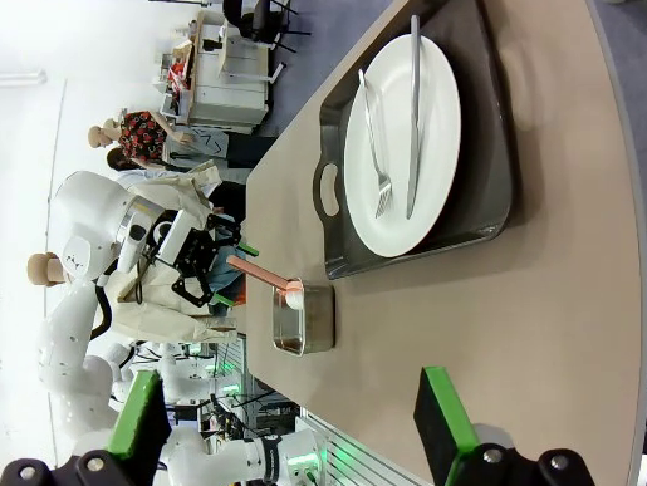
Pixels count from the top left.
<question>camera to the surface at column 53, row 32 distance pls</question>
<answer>3.36 metres</answer>
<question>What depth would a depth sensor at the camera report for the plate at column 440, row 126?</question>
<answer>0.45 metres</answer>
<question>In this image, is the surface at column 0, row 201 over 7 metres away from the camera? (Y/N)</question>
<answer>N</answer>
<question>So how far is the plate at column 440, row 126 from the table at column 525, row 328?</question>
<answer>0.22 metres</answer>
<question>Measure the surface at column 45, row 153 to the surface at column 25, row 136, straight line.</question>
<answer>0.28 metres</answer>
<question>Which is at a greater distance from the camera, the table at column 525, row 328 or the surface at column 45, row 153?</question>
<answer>The surface at column 45, row 153</answer>
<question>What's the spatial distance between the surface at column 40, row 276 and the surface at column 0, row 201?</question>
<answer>2.53 metres</answer>
